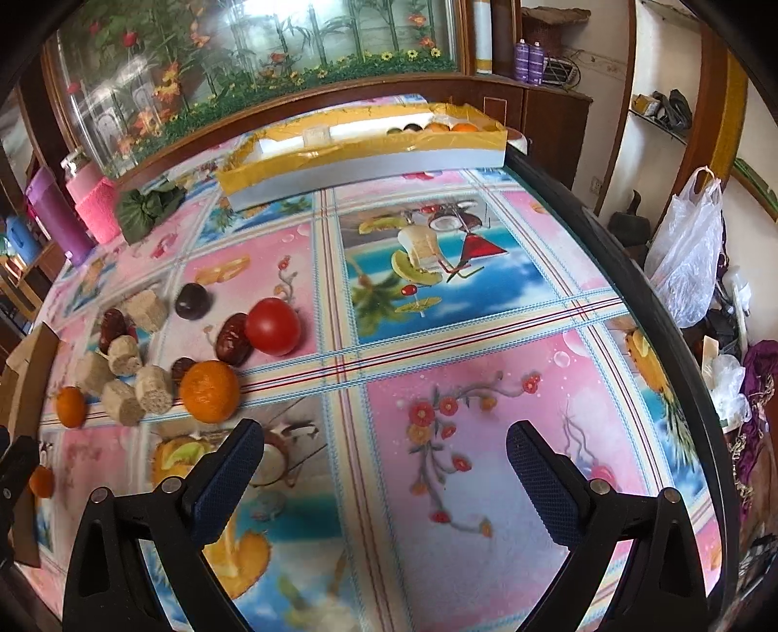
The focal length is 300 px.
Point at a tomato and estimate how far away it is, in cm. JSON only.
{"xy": [271, 324], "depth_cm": 14.4}
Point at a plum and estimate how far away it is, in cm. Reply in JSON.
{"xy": [192, 302], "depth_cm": 17.6}
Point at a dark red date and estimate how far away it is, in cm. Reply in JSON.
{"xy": [234, 339], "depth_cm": 15.1}
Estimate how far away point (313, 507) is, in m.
0.11
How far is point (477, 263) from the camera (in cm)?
18.4
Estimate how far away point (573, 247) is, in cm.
18.6
